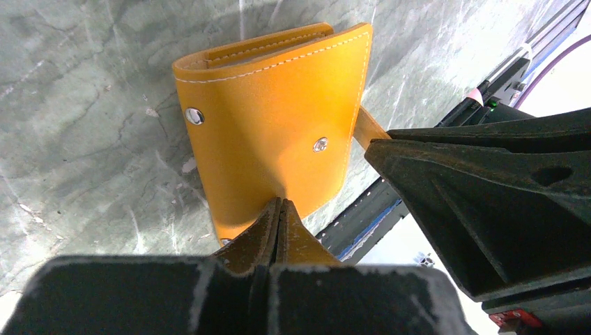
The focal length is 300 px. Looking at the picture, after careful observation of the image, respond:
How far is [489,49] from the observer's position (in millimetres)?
277

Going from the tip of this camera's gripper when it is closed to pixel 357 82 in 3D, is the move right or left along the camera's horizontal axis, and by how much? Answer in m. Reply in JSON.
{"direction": "right", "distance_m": 0.034}

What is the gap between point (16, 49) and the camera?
0.236 feet

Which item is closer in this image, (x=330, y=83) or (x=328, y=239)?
(x=330, y=83)

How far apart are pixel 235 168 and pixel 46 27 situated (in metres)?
0.069

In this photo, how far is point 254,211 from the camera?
0.461 ft

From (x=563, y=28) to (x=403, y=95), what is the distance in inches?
15.20

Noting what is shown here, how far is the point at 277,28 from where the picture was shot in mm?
117

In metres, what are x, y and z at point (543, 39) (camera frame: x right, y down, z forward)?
(0.316, -0.165, 0.378)

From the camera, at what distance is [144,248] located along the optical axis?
0.131 meters

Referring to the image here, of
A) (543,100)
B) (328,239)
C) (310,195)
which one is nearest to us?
(310,195)

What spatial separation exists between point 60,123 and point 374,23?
0.140m

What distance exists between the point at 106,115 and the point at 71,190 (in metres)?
0.028

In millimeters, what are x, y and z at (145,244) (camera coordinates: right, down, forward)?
(-65, 33, 130)

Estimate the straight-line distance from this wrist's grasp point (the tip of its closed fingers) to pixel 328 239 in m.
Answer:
0.124

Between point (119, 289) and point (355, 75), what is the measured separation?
0.121 meters

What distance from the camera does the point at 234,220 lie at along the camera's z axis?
138 millimetres

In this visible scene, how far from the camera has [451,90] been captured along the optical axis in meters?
0.268

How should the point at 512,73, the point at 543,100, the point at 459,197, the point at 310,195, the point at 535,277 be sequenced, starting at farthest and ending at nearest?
1. the point at 543,100
2. the point at 512,73
3. the point at 310,195
4. the point at 459,197
5. the point at 535,277

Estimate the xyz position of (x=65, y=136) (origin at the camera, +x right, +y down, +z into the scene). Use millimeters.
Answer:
(-68, -10, 88)

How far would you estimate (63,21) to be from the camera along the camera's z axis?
0.245 ft

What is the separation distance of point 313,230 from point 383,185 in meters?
0.088

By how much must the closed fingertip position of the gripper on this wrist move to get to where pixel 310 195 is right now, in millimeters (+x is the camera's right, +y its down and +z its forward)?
(15, -3, 16)

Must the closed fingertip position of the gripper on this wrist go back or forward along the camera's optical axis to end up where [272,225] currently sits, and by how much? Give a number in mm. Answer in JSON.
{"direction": "back", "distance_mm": 45}

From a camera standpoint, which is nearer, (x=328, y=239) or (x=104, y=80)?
(x=104, y=80)

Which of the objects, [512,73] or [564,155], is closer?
[564,155]

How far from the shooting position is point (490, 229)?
11.4 centimetres
